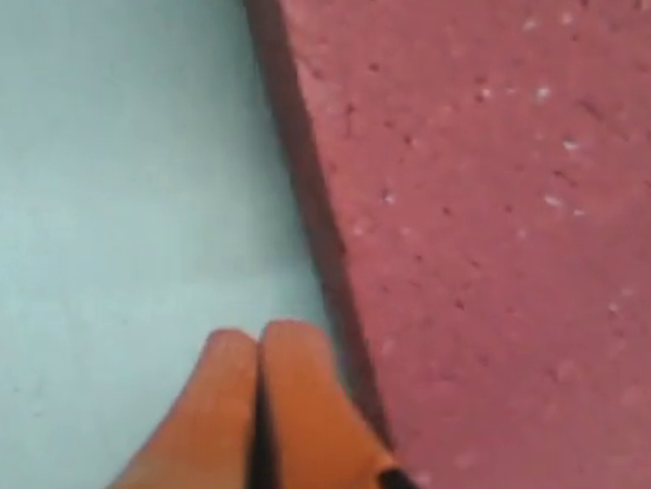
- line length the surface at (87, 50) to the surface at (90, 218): 3 cm.
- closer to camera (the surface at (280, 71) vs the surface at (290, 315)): The surface at (280, 71).
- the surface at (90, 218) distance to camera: 16 cm.
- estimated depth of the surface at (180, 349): 17 cm.
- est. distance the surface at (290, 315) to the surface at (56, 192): 5 cm.
